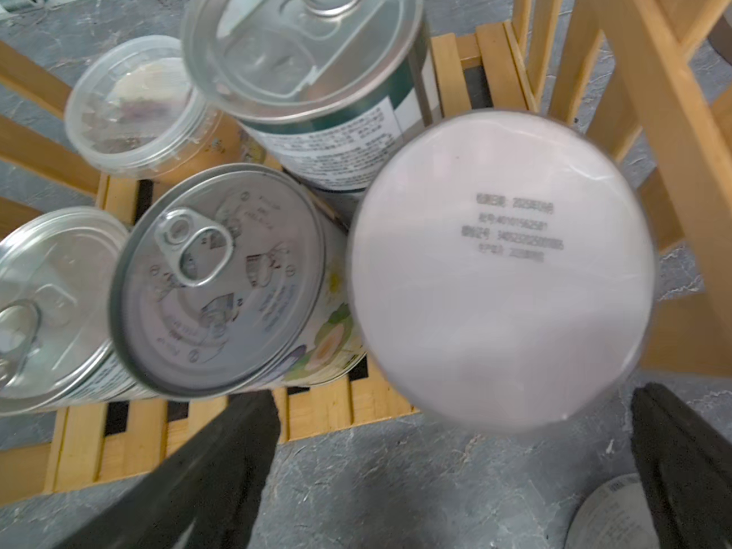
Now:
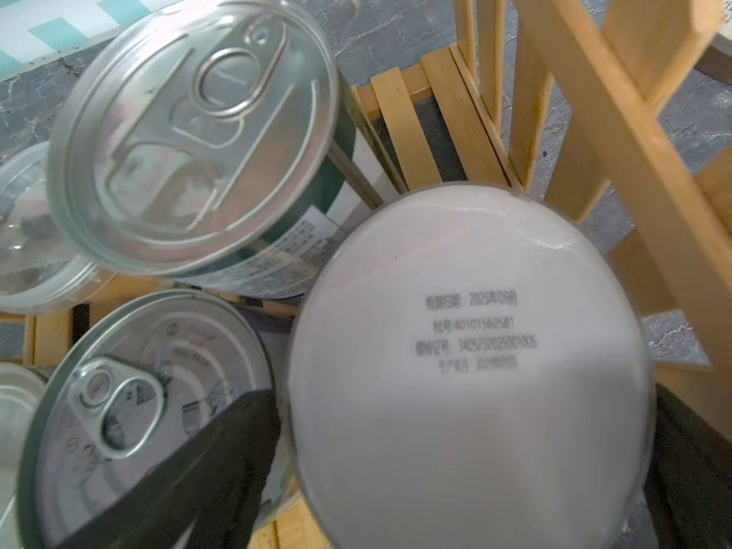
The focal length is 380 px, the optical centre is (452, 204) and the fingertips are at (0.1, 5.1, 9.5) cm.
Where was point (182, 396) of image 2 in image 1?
[247, 248]
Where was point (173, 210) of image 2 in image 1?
[275, 80]
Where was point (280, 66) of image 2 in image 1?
out of view
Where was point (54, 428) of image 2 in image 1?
[141, 255]
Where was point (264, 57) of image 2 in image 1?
out of view
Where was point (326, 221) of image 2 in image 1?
[393, 119]
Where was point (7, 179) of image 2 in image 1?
[109, 65]
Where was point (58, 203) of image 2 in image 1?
[187, 57]
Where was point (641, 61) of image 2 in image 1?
[680, 9]
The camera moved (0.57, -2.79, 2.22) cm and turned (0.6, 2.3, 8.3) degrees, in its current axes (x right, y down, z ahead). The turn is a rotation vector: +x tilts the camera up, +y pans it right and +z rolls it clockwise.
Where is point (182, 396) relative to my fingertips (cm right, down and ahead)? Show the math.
In image 1: (247, 248)
Lens distortion: small, but non-square pixels can throw off triangulation
Estimated depth ≈ 11.4 cm
Right of the camera ≈ -8.1 cm
Down from the camera ≈ 5.4 cm
Offset = (right, down, depth) − fingertips = (-8.1, 5.4, 11.4) − (0.1, 5.1, 9.5) = (-8.2, 0.3, 1.9) cm
If I closed now, would that point be between the fingertips? no
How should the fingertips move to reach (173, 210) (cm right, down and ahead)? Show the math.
In image 1: (275, 80)
Lens distortion: small, but non-square pixels can throw off triangulation
Estimated depth ≈ 9.4 cm
Right of the camera = (x − centre x) × depth ÷ focal length = (173 − 452) × 9.4 ÷ 380 = -6.9 cm
Down from the camera = (y − centre y) × depth ÷ focal length = (210 − 204) × 9.4 ÷ 380 = 0.1 cm
Offset = (right, down, depth) − fingertips = (-6.9, 0.1, 9.4) − (0.1, 5.1, 9.5) = (-7.0, -5.0, -0.1) cm
If I closed now, would that point be between the fingertips? no
